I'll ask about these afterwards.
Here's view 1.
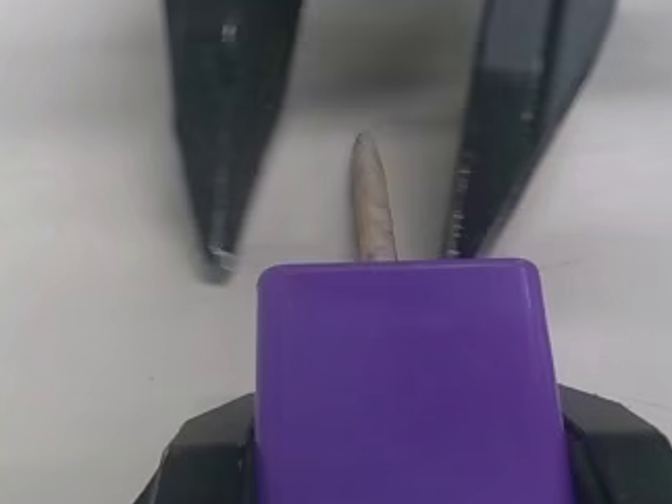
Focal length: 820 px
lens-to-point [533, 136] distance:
10.0 cm.
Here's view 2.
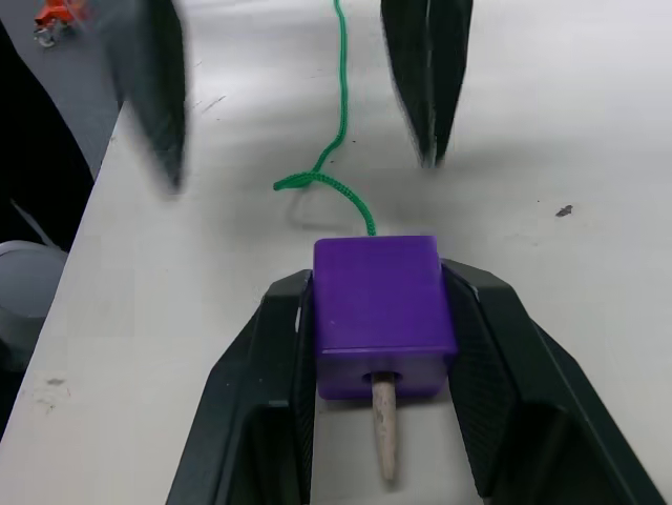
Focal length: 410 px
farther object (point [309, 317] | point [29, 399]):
Point [29, 399].
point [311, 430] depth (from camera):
7.8 cm.
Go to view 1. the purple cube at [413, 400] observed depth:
7.5 cm.
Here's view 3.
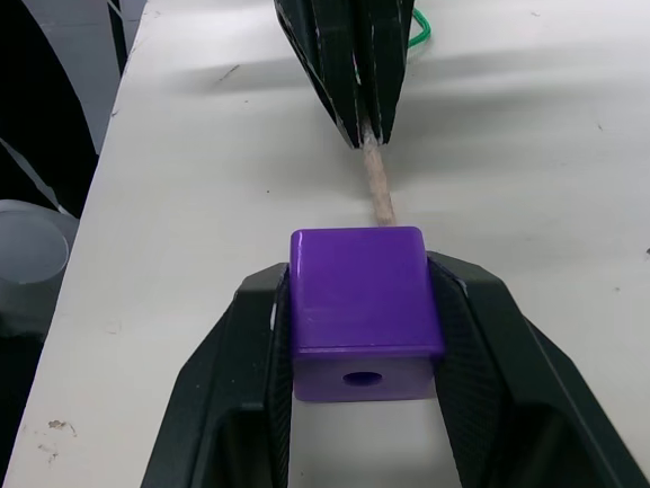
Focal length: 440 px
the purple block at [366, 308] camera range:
8.2 cm.
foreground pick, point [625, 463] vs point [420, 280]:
Point [625, 463].
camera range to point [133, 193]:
13.3 cm.
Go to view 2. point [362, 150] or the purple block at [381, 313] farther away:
Point [362, 150].
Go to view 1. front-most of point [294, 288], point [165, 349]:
Point [294, 288].
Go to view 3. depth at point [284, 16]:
10.2 cm.
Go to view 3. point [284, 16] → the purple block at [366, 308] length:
7.0 cm.
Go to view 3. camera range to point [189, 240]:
12.2 cm.
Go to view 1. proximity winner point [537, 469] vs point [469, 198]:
Point [537, 469].
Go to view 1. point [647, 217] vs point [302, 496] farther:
Point [647, 217].
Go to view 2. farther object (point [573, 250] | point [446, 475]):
Point [573, 250].
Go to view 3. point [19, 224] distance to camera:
29.0 cm.
